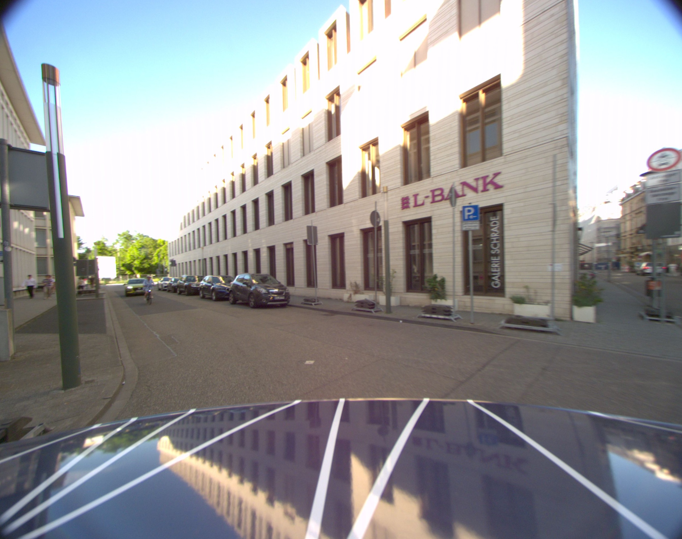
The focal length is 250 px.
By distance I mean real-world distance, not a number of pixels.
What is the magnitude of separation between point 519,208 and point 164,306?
17170 millimetres

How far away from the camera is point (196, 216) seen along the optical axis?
109ft

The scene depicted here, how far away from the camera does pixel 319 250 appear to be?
571 inches

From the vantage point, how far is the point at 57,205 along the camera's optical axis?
351cm

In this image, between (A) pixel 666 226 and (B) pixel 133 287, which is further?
(A) pixel 666 226

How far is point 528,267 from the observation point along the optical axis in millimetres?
7319

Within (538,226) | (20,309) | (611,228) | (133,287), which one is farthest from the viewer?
(611,228)

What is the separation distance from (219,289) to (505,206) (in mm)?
14611

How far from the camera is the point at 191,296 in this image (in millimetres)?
20208

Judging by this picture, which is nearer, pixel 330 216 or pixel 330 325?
pixel 330 325

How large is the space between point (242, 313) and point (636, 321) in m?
13.7

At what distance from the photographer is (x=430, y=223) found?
31.9ft

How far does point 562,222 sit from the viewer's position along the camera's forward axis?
675cm

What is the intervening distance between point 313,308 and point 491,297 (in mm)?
7116

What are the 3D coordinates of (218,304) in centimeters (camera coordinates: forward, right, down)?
(1439, -711, 202)

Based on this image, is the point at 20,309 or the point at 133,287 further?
the point at 133,287

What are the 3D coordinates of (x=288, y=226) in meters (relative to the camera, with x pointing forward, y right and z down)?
(16.95, -3.59, -2.93)

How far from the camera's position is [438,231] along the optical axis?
366 inches

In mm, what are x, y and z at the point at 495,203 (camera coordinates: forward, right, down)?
(7940, 4936, -2091)

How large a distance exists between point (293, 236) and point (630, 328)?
15147 millimetres

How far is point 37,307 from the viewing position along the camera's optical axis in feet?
47.4

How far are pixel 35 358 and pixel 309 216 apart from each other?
12.7 metres

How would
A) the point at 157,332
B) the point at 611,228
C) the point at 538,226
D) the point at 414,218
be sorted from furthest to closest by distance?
the point at 611,228 > the point at 414,218 > the point at 157,332 > the point at 538,226
